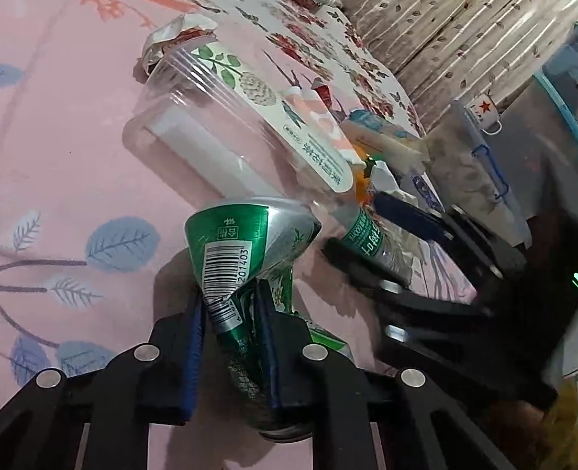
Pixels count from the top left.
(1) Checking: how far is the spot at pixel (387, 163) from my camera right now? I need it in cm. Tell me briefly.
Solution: The spot at pixel (387, 163) sits about 35.9 cm away.
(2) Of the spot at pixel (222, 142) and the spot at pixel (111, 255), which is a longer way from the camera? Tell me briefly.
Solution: My answer is the spot at pixel (222, 142).
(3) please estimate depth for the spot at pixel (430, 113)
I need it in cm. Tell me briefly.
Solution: It's roughly 143.9 cm from the lens.
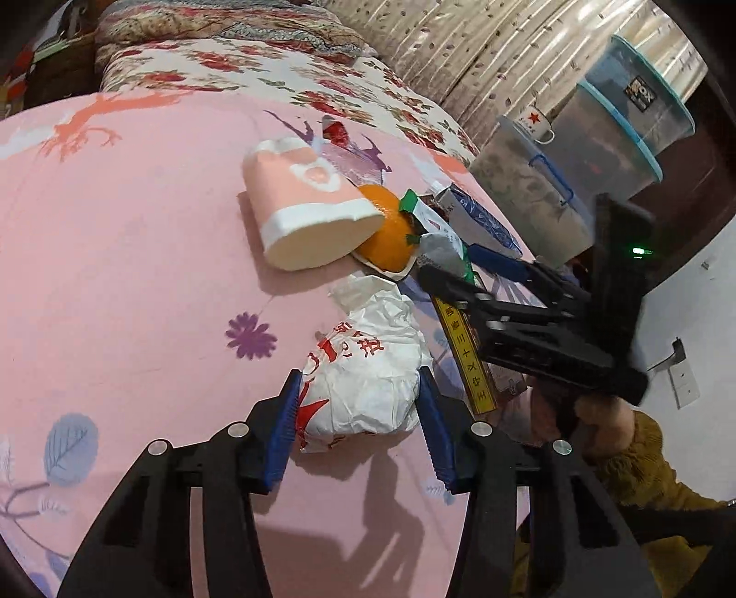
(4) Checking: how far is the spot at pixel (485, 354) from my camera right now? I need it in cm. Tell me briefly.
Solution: The spot at pixel (485, 354) sits about 12.7 cm away.
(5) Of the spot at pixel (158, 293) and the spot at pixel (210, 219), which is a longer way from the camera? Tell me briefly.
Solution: My answer is the spot at pixel (210, 219).
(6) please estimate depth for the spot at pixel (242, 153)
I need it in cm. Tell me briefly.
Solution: It's roughly 21.1 cm from the lens.
